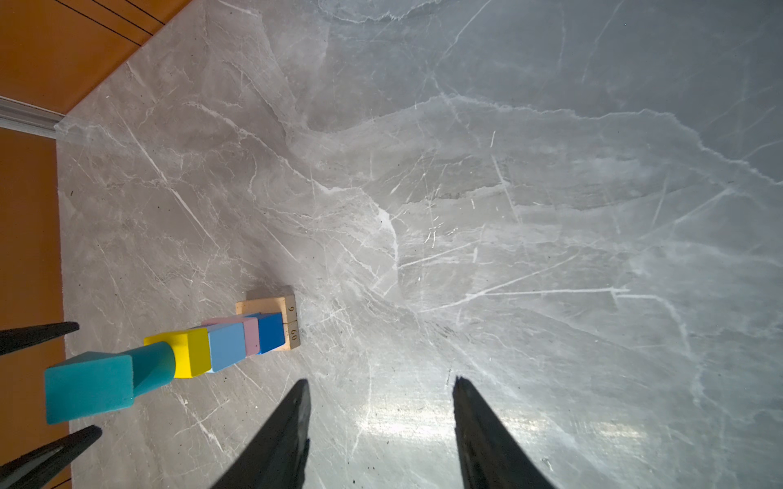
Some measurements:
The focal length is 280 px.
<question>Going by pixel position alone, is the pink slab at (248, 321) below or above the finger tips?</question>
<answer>Above.</answer>
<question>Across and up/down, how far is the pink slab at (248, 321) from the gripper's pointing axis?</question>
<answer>0.116 meters to the left, then 0.084 meters down.</answer>
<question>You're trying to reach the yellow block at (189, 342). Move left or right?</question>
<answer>Left.</answer>
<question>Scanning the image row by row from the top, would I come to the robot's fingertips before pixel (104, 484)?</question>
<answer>Yes.</answer>
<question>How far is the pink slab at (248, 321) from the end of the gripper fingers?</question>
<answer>0.190 meters.</answer>
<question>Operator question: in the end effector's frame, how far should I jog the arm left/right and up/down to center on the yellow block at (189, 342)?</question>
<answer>0.137 meters to the left, then 0.065 meters down.</answer>
